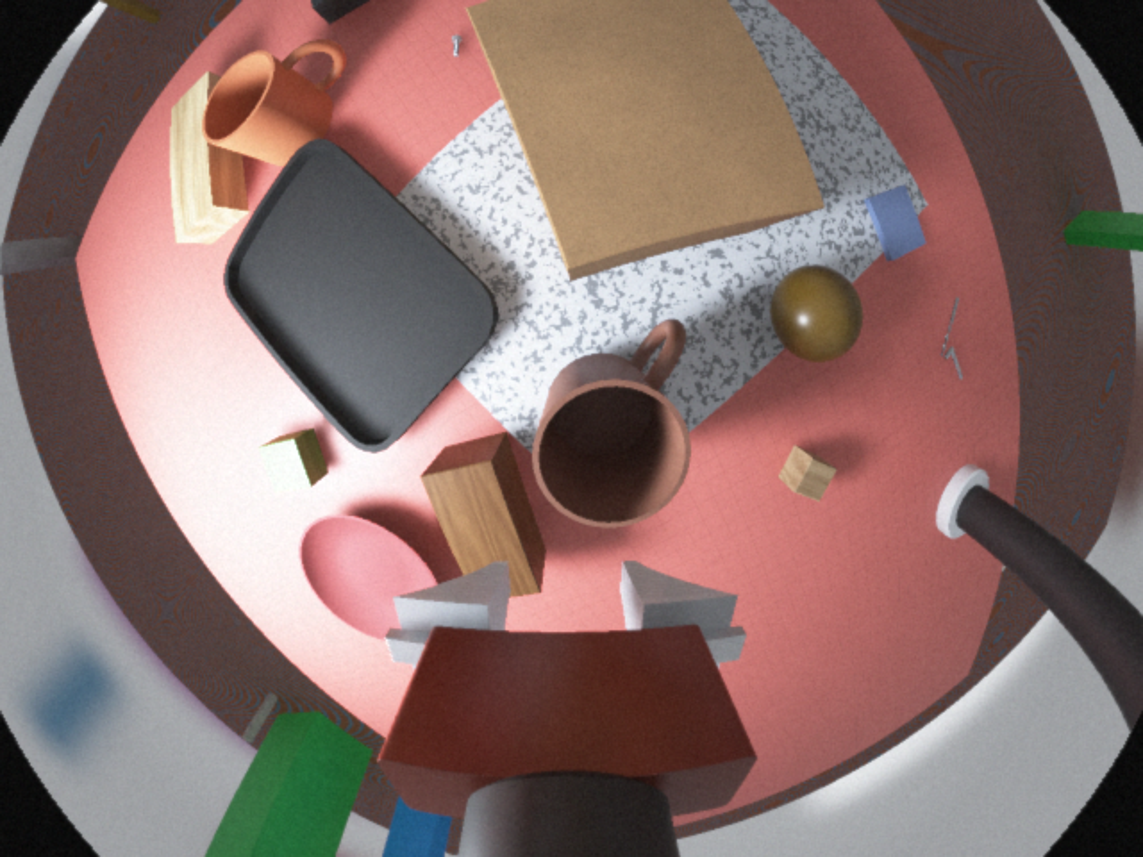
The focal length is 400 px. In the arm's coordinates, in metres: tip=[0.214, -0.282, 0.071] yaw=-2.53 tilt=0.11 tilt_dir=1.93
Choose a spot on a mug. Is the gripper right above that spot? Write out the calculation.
Mug: at (613, 434)
Where the gripper would land: (569, 457)
Offset right in the image ≈ 0.030 m
Offset up in the image ≈ 0.019 m
Image right, in the arm's axes = (cos(yaw), sin(yaw)) = (cos(-2.53), sin(-2.53)) = (-0.819, -0.574)
Image up, in the arm's axes = (-sin(yaw), cos(yaw)) = (0.574, -0.819)
Move = offset right * image right + offset up * image up = 0.030 * (-0.819, -0.574) + 0.019 * (0.574, -0.819) = (-0.014, -0.033) m
Target = tip + move = (0.214, -0.282) + (-0.014, -0.033) = (0.200, -0.315) m
Length of the move = sqrt((-0.014)^2 + (-0.033)^2) = 0.036 m
Lined up (within 0.02 m)? 0.036 >= 0.02, so no
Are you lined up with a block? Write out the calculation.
Block: at (486, 511)
Where the gripper would land: (569, 457)
Offset right in the image ≈ -0.052 m
Offset up in the image ≈ -0.015 m
Image right, in the arm's axes = (cos(yaw), sin(yaw)) = (cos(-2.53), sin(-2.53)) = (-0.819, -0.574)
Image up, in the arm's axes = (-sin(yaw), cos(yaw)) = (0.574, -0.819)
Move = offset right * image right + offset up * image up = -0.052 * (-0.819, -0.574) + (-0.015) * (0.574, -0.819) = (0.034, 0.042) m
Target = tip + move = (0.214, -0.282) + (0.034, 0.042) = (0.248, -0.240) m
Length of the move = sqrt(0.034^2 + 0.042^2) = 0.054 m
Lined up (within 0.02 m)? 0.054 >= 0.02, so no
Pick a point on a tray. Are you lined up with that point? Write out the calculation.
Tray: at (356, 297)
Where the gripper would land: (569, 457)
Offset right in the image ≈ -0.157 m
Offset up in the image ≈ 0.124 m
Image right, in the arm's axes = (cos(yaw), sin(yaw)) = (cos(-2.53), sin(-2.53)) = (-0.819, -0.574)
Image up, in the arm's axes = (-sin(yaw), cos(yaw)) = (0.574, -0.819)
Move = offset right * image right + offset up * image up = -0.157 * (-0.819, -0.574) + 0.124 * (0.574, -0.819) = (0.200, -0.011) m
Target = tip + move = (0.214, -0.282) + (0.200, -0.011) = (0.414, -0.293) m
Length of the move = sqrt(0.200^2 + (-0.011)^2) = 0.200 m
Lined up (within 0.02 m)? 0.200 >= 0.02, so no
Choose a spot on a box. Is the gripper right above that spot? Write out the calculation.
Box: at (643, 124)
Where the gripper would land: (569, 457)
Offset right in the image ≈ 0.033 m
Offset up in the image ≈ 0.195 m
Image right, in the arm's axes = (cos(yaw), sin(yaw)) = (cos(-2.53), sin(-2.53)) = (-0.819, -0.574)
Image up, in the arm's axes = (-sin(yaw), cos(yaw)) = (0.574, -0.819)
Move = offset right * image right + offset up * image up = 0.033 * (-0.819, -0.574) + 0.195 * (0.574, -0.819) = (0.085, -0.179) m
Target = tip + move = (0.214, -0.282) + (0.085, -0.179) = (0.299, -0.461) m
Length of the move = sqrt(0.085^2 + (-0.179)^2) = 0.198 m
Lined up (within 0.02 m)? 0.198 >= 0.02, so no
